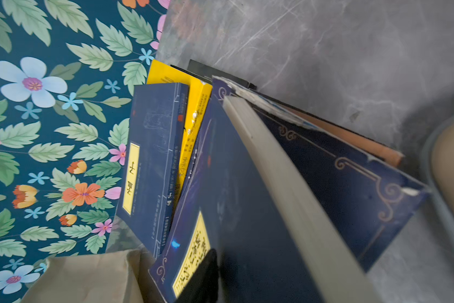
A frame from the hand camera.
Annotating this image, I draw a line starting at the gripper and ending at the yellow book. Does it head right or left?
Answer: left
If the right side of the image is trimmed away right up to the gripper, is the yellow book removed?
Answer: no
